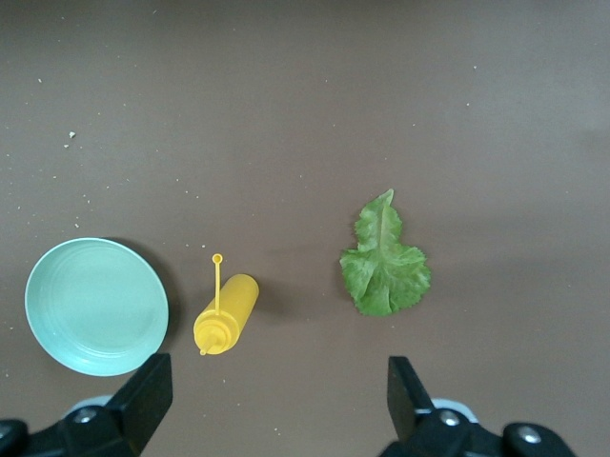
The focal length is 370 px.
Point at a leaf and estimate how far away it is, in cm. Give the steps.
Position in the image: (386, 273)
Endpoints: (359, 219), (403, 308)
Apparent span = sqrt((403 - 359)**2 + (308 - 219)**2) = 99 px
Actual span ~ 13.8 cm
Distance = focal length * actual span / apparent span = 370 * 13.8 / 99 = 51.6 cm
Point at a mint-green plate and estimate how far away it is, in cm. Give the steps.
Position in the image: (96, 300)
Endpoints: (49, 353), (143, 259)
Apparent span = sqrt((143 - 49)**2 + (353 - 259)**2) = 133 px
Actual span ~ 19.2 cm
Distance = focal length * actual span / apparent span = 370 * 19.2 / 133 = 53.4 cm
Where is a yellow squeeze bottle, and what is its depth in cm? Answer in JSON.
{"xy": [219, 326], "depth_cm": 36.5}
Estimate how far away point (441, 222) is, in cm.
49.5
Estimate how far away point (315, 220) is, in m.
0.499
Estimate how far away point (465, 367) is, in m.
0.526
